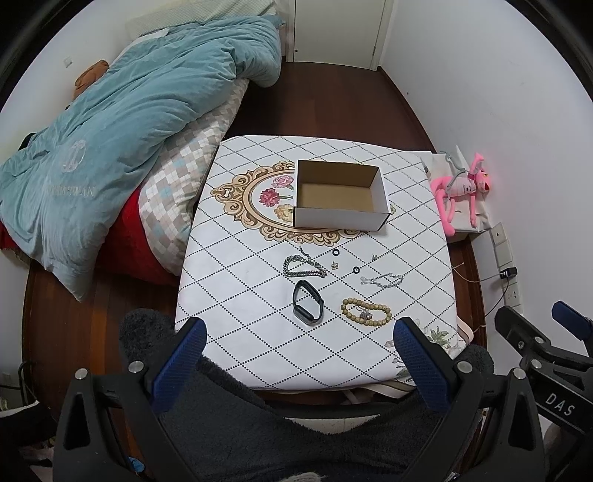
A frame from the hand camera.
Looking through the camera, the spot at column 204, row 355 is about 34.7 cm away.
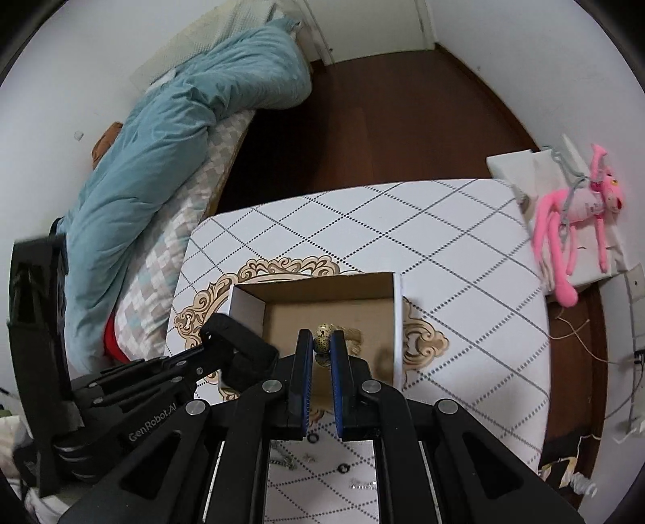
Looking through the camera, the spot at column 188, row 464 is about 4.1 cm away.
